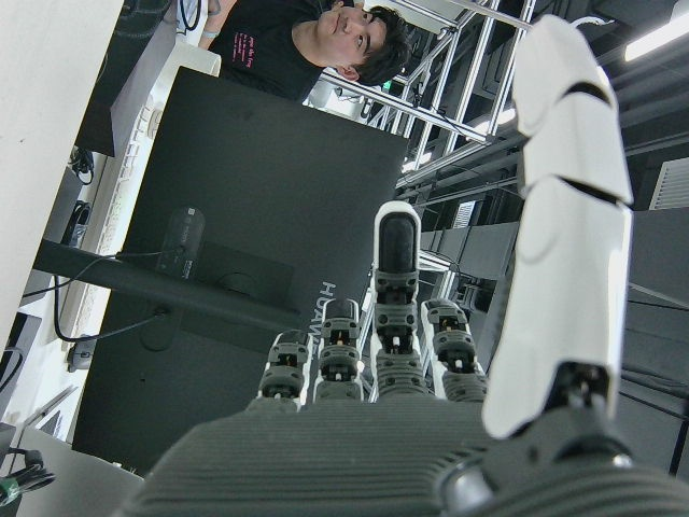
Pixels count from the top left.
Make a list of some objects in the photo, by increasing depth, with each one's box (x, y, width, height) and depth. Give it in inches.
1. black cable: [68, 148, 27, 37], 25.6 in
2. black computer monitor: [73, 69, 333, 403], 25.6 in

